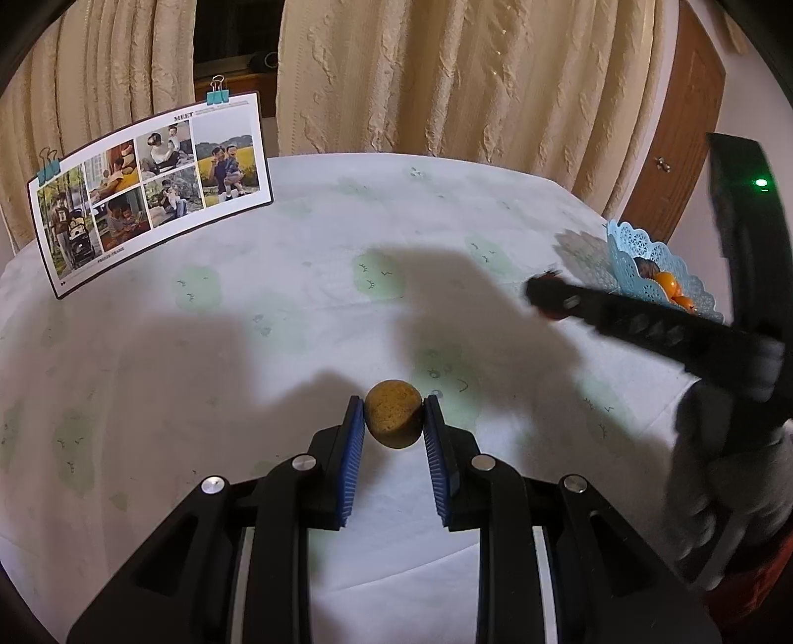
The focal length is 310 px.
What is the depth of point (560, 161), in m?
0.761
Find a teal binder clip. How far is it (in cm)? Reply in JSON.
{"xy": [218, 94], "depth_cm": 21.7}
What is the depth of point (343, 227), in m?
0.296
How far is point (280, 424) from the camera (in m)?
0.152
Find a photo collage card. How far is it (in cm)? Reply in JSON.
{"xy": [186, 168], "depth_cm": 23.7}
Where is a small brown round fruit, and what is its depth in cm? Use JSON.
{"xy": [392, 405], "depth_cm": 11.8}
